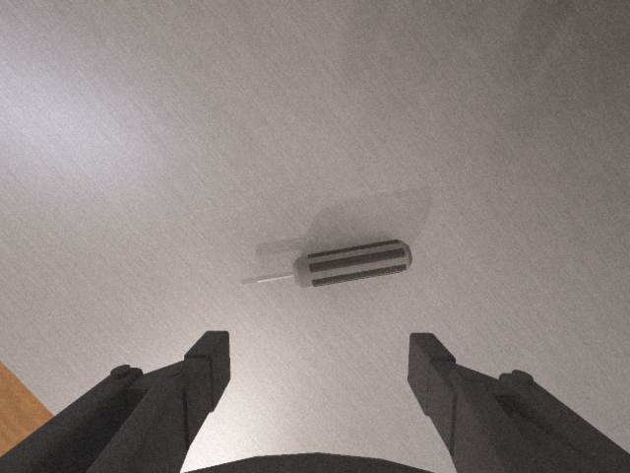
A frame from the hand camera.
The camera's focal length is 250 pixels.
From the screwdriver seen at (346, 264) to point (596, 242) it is 6.4 inches.
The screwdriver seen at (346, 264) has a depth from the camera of 5.5 inches.
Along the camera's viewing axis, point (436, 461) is 6.8 inches out.
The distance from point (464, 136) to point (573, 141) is 2.6 inches.
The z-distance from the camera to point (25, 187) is 6.2 inches.
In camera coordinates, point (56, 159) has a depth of 6.1 inches.
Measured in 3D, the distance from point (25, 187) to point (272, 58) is 7.0 inches.
